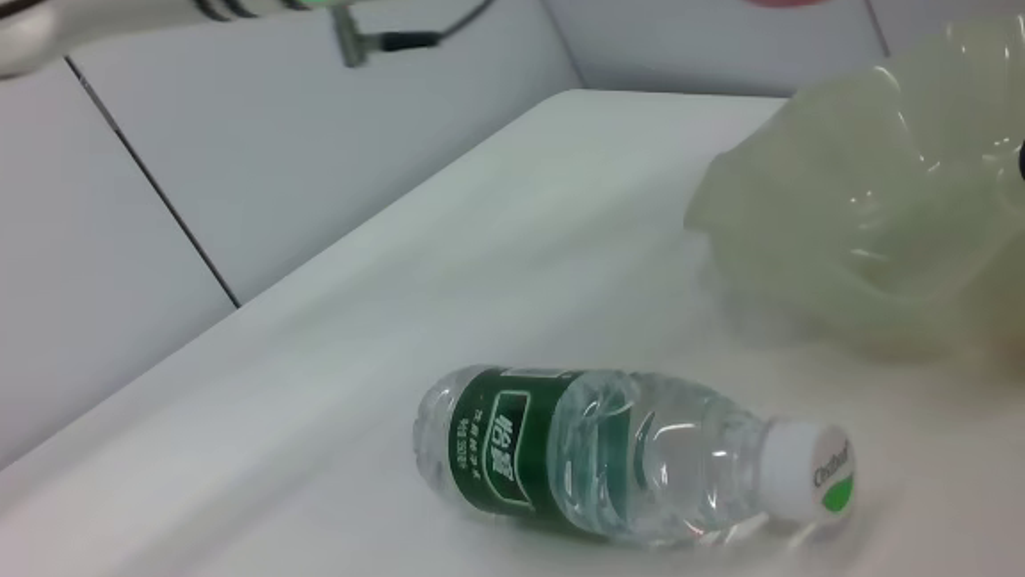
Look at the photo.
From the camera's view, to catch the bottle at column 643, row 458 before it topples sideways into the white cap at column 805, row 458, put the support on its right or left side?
right
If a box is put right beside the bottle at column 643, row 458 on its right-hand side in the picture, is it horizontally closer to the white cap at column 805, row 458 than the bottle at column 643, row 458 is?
yes
